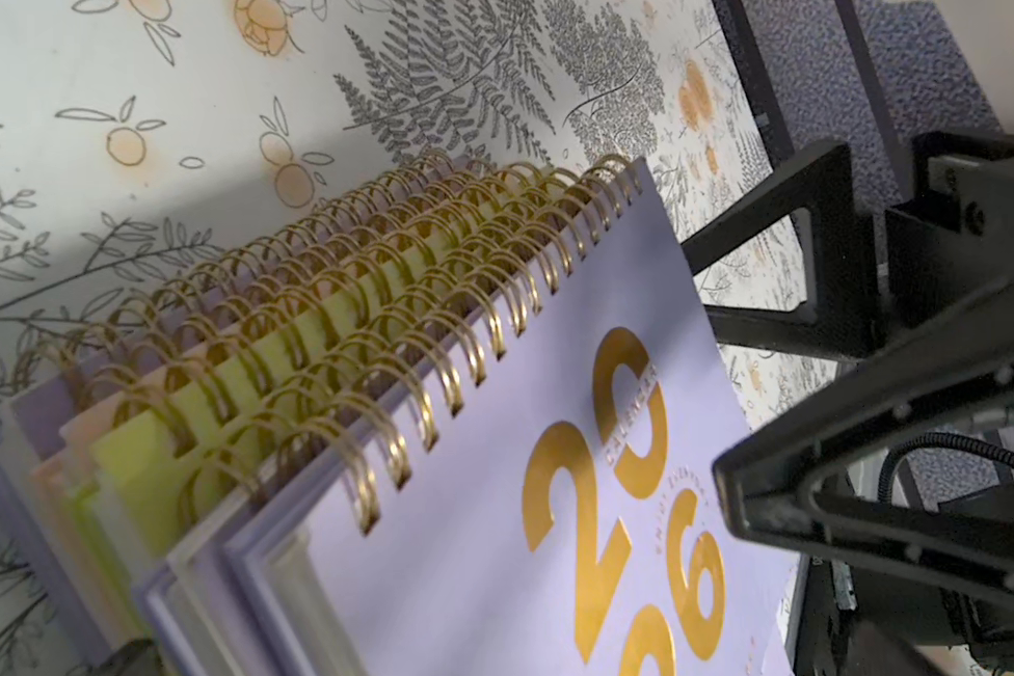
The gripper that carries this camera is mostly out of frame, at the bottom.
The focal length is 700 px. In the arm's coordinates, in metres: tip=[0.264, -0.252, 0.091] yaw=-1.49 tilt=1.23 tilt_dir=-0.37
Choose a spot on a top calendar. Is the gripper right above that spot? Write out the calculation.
Top calendar: at (469, 622)
Going straight down, the gripper lands at: (456, 666)
Gap right in the image ≈ 0.002 m
Gap up in the image ≈ 0.006 m
Image right, in the arm's axes = (cos(yaw), sin(yaw)) = (cos(-1.49), sin(-1.49)) = (0.081, -0.997)
Image up, in the arm's axes = (-sin(yaw), cos(yaw)) = (0.997, 0.081)
Move = gap right * image right + gap up * image up = 0.002 * (0.081, -0.997) + 0.006 * (0.997, 0.081) = (0.006, -0.002) m
New position = tip + move = (0.264, -0.252) + (0.006, -0.002) = (0.270, -0.254) m
Distance to move = sqrt(0.006^2 + (-0.002)^2) = 0.006 m
Lined up (within 0.02 m)? 0.006 < 0.02, so yes
